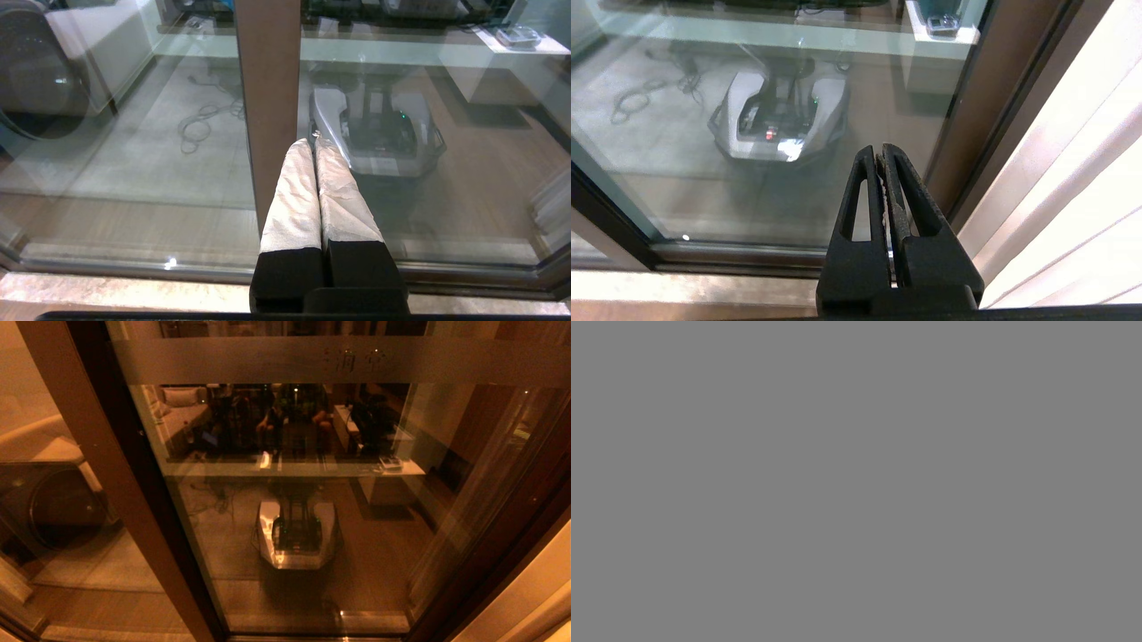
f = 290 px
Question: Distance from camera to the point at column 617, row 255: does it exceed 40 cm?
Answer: Yep

